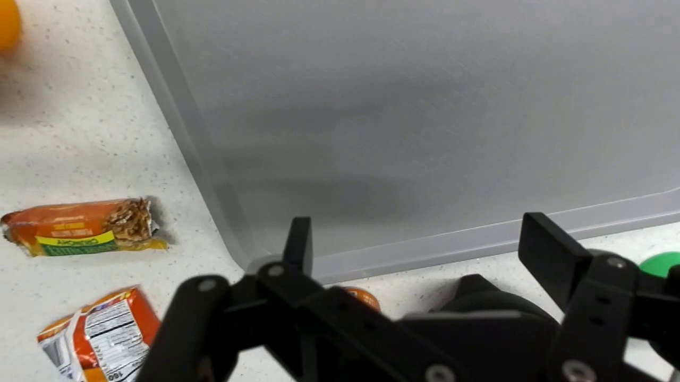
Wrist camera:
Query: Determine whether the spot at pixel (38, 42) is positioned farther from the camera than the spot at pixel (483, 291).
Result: nope
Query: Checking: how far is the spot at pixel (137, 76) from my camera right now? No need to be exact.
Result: 0.28 metres
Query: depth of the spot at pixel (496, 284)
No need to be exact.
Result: 0.36 metres
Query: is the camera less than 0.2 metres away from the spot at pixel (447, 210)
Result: nope
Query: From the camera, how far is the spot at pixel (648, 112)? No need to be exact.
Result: 0.28 metres
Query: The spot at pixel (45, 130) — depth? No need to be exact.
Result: 0.30 metres
